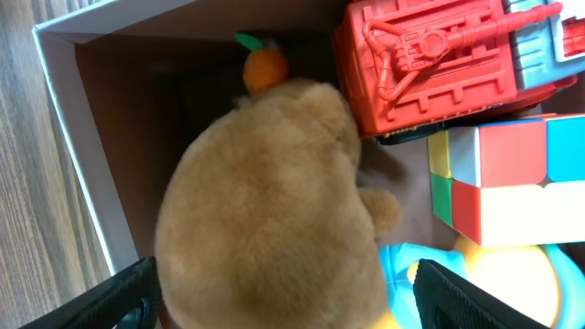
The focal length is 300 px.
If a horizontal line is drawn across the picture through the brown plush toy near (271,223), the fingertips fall below it.
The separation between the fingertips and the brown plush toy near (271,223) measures 2 centimetres.
